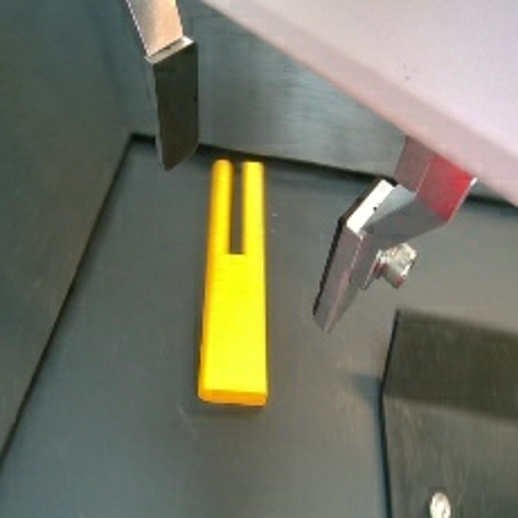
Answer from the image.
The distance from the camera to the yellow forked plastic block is 215 millimeters.
